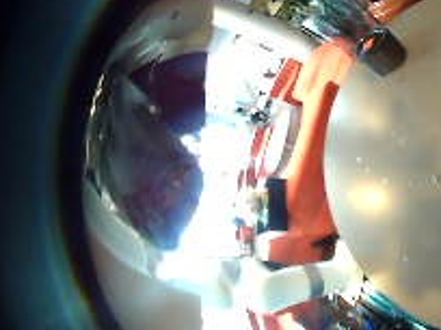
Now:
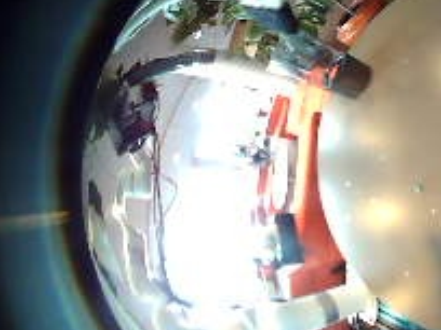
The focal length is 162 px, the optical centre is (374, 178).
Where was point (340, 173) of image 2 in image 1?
[353, 148]
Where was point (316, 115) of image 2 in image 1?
[329, 86]
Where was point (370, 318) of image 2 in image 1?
[351, 297]
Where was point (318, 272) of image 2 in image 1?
[300, 243]
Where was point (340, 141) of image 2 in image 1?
[359, 115]
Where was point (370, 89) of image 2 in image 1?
[401, 71]
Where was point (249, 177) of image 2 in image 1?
[245, 136]
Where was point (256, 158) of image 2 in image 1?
[254, 118]
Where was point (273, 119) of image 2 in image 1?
[280, 82]
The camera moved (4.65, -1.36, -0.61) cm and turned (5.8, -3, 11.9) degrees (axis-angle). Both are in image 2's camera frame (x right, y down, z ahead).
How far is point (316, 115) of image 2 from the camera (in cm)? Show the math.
In image 1: (329, 86)
Lens distortion: too large to triangulate
Estimated depth ≈ 102.6 cm
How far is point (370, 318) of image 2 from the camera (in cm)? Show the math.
In image 1: (351, 297)
Lens distortion: too large to triangulate
Estimated depth ≈ 40.6 cm
